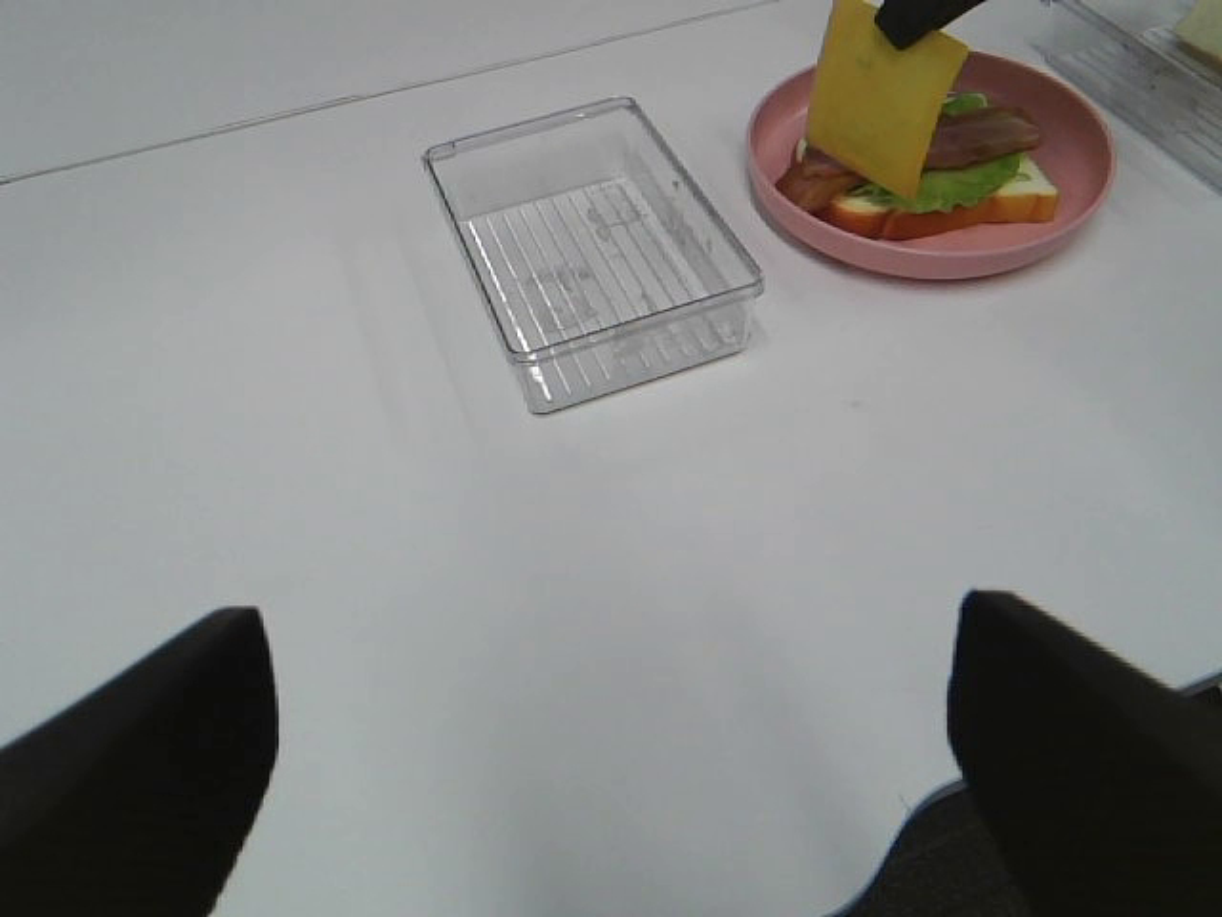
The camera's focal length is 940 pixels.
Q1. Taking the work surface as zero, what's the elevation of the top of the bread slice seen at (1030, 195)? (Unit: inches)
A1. 1.0 inches

